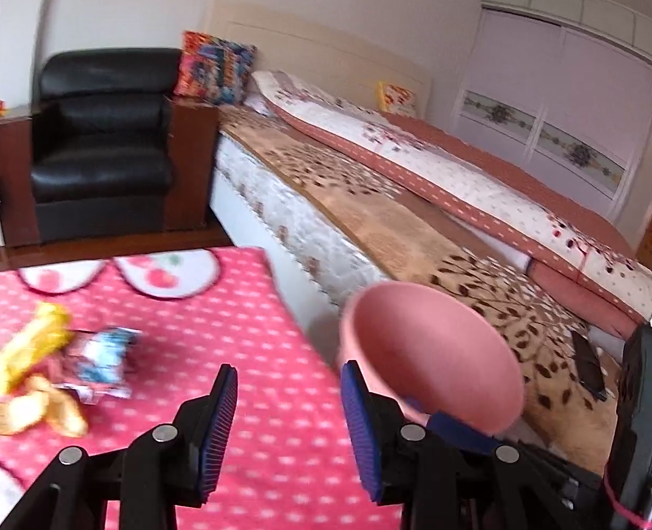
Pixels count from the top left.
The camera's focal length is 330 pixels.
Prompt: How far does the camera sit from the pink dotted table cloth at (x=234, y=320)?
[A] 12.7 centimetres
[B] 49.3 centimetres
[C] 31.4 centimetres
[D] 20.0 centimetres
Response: C

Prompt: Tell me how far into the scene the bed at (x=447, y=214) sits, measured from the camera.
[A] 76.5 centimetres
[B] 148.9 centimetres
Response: A

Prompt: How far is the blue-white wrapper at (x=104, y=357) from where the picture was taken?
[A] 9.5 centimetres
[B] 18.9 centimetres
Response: B

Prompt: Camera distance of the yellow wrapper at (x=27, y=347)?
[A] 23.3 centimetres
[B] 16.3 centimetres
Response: B

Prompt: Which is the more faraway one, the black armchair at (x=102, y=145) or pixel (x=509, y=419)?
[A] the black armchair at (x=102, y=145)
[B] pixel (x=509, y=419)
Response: A

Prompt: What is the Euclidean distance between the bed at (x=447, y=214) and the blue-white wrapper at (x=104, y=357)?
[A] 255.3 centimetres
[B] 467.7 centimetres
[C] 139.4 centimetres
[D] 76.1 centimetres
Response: D

